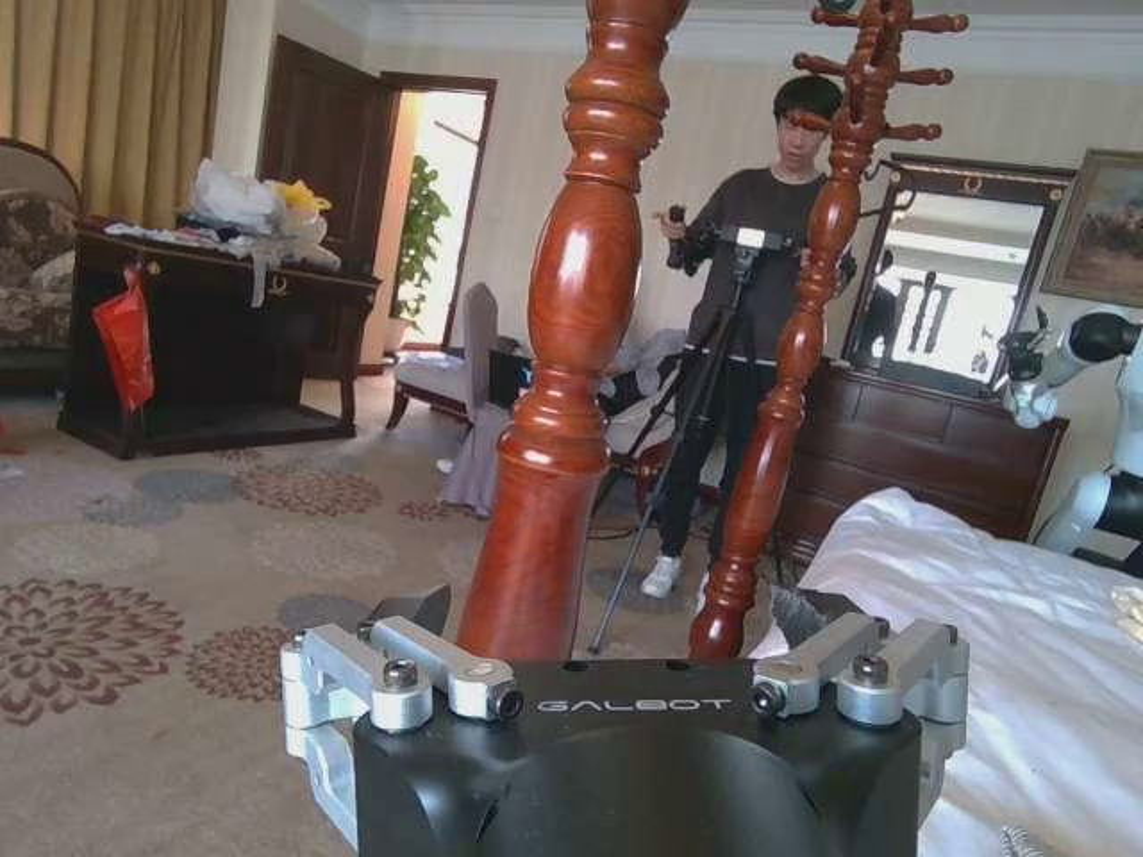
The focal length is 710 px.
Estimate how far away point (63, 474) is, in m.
2.343
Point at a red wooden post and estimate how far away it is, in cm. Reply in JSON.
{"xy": [572, 340], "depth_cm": 50.9}
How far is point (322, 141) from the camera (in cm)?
441.8
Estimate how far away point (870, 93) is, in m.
1.202
